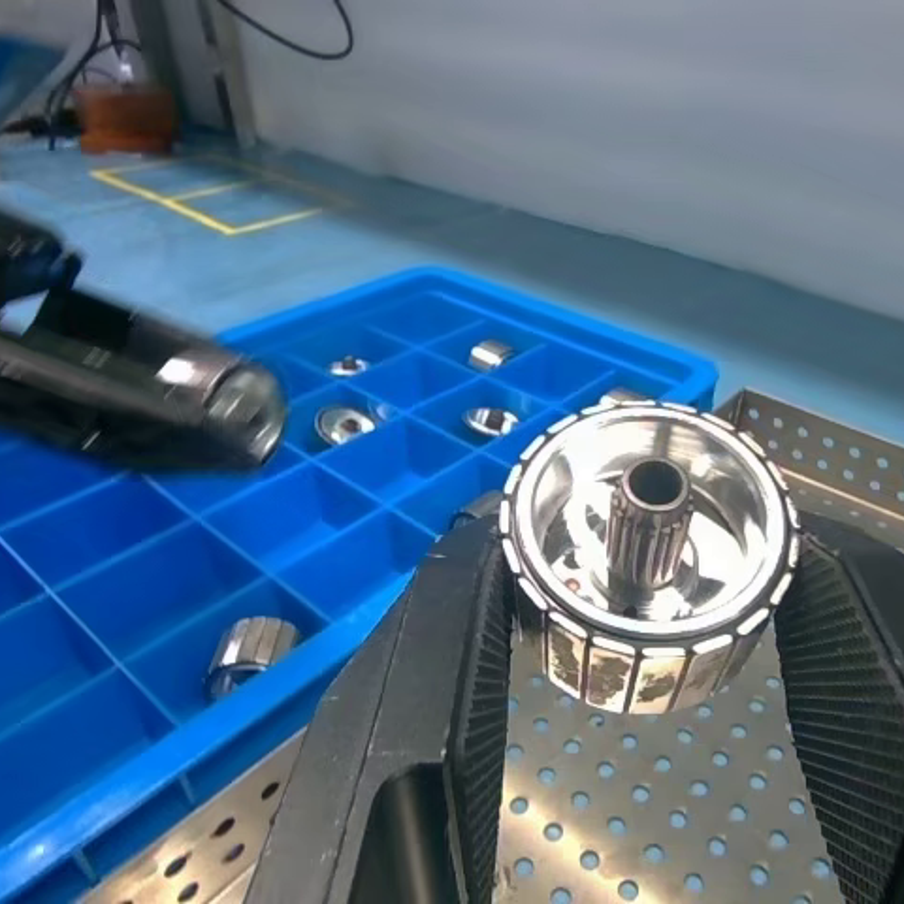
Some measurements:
width of the metal roller - 1.3 inches
the metal roller depth value - 3.3 inches
